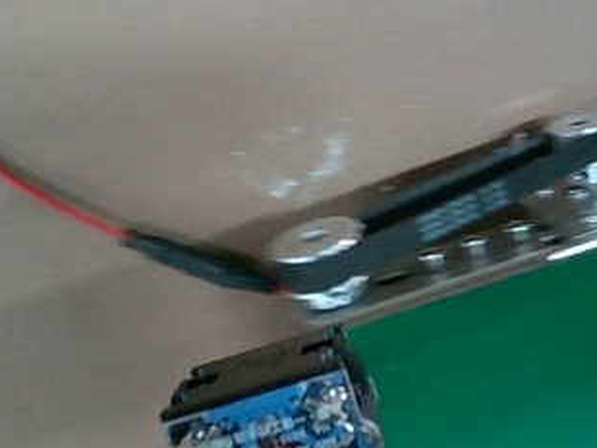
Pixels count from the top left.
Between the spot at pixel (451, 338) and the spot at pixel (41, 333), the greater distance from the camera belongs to the spot at pixel (41, 333).
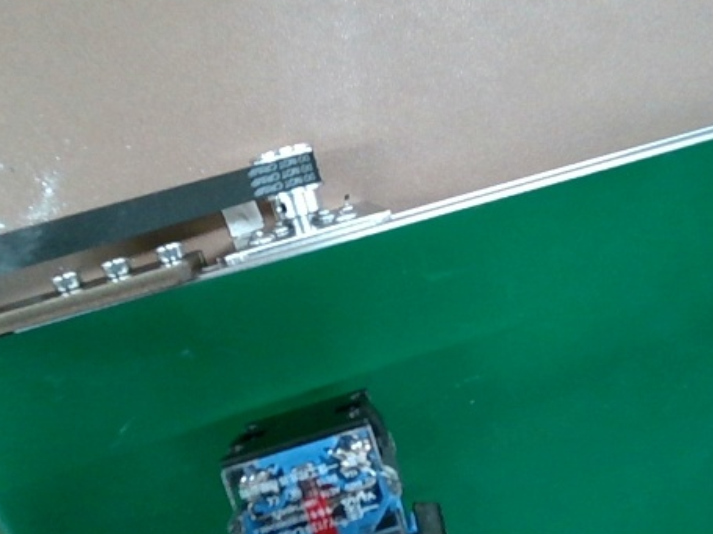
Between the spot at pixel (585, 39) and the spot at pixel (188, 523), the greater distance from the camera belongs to the spot at pixel (585, 39).
